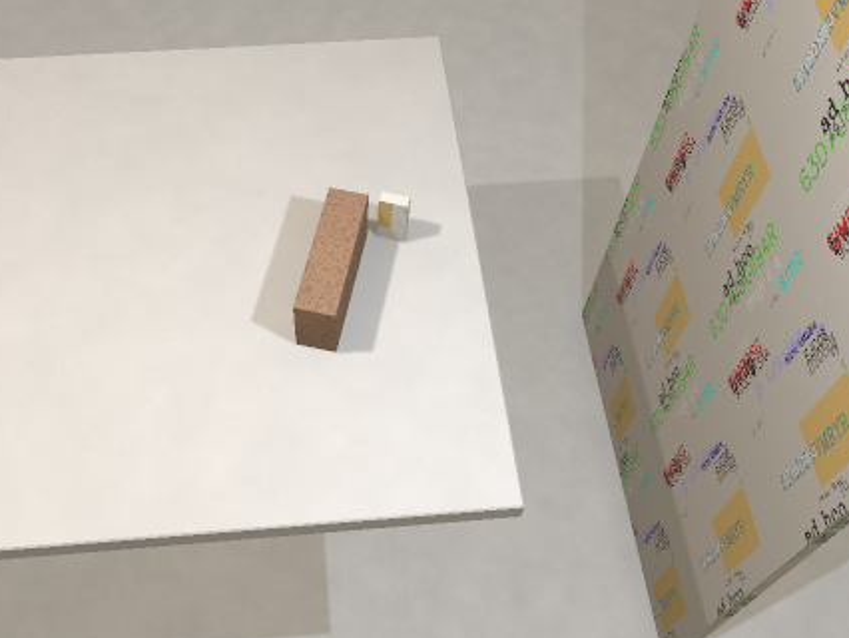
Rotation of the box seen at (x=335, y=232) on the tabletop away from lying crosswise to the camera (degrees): 79
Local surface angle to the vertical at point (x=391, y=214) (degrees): 1
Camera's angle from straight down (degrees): 30
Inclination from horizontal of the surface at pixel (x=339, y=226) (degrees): 0
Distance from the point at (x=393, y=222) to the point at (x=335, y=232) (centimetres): 8.7
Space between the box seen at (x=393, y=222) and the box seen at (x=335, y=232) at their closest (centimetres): 1.1
